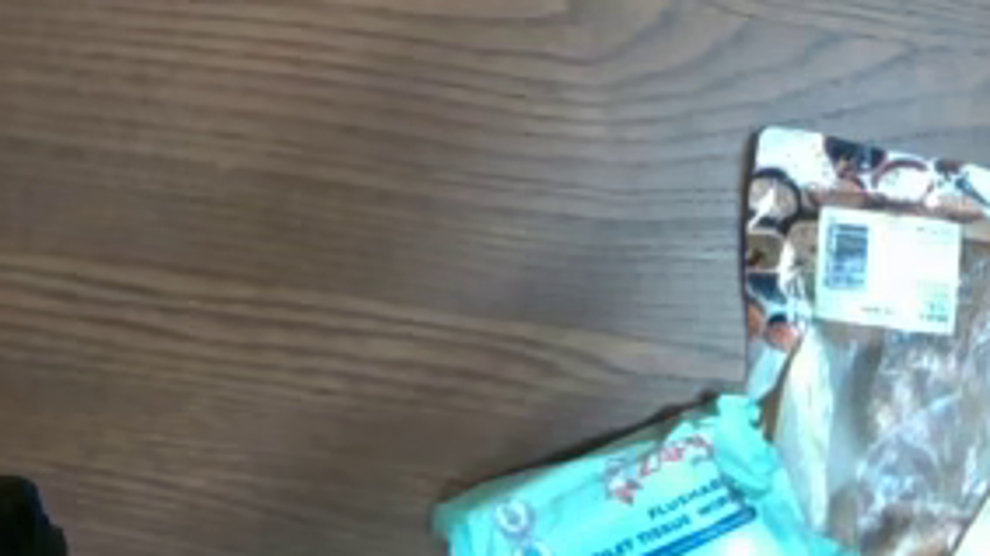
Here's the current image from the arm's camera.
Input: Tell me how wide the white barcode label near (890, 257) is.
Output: 4.9 cm
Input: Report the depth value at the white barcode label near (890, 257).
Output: 39.9 cm
